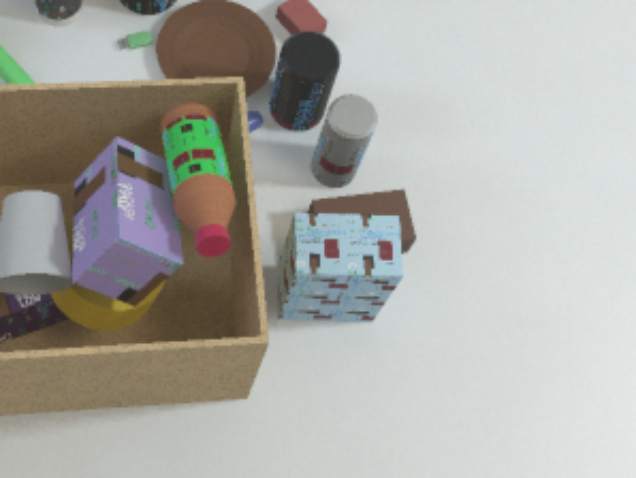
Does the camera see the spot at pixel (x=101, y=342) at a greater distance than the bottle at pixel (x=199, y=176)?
Yes
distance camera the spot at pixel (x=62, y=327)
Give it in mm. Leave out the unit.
1106
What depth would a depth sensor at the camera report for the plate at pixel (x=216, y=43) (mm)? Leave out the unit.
1254
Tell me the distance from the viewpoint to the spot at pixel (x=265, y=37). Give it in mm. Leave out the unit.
1257
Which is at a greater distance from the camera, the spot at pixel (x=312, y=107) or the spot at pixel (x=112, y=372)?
spot at pixel (x=312, y=107)
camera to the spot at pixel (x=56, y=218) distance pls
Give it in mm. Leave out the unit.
952
